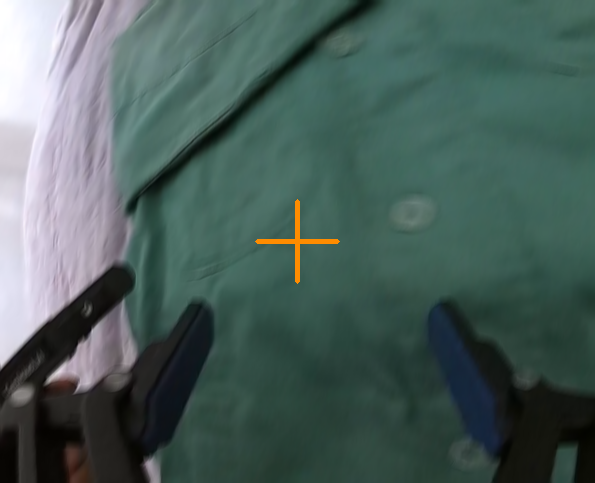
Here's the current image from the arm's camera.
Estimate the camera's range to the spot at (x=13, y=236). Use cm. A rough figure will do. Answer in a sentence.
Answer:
The camera depth at the spot at (x=13, y=236) is 117cm.
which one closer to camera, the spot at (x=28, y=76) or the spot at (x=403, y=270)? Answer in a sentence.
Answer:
In the depth comparison of the spot at (x=28, y=76) and the spot at (x=403, y=270), the closer one is the spot at (x=403, y=270).
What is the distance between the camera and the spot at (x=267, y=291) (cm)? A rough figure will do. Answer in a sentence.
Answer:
The estimated depth of the spot at (x=267, y=291) from the camera is 19cm.
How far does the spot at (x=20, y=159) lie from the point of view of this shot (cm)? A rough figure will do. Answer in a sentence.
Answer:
The spot at (x=20, y=159) lies at roughly 122cm from the camera.
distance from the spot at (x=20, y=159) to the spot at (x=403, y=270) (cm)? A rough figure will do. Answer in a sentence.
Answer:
The segment joining the spot at (x=20, y=159) and the spot at (x=403, y=270) has a length of 172cm.
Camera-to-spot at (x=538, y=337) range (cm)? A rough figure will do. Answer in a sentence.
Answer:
As far as I can tell, the spot at (x=538, y=337) is 10cm from the camera.
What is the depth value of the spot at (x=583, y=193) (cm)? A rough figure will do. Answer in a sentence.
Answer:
The estimated depth of the spot at (x=583, y=193) from the camera is 10cm.
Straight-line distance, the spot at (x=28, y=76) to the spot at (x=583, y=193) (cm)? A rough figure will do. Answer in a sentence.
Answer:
As the crow flies, the spot at (x=28, y=76) to the spot at (x=583, y=193) is 195cm.
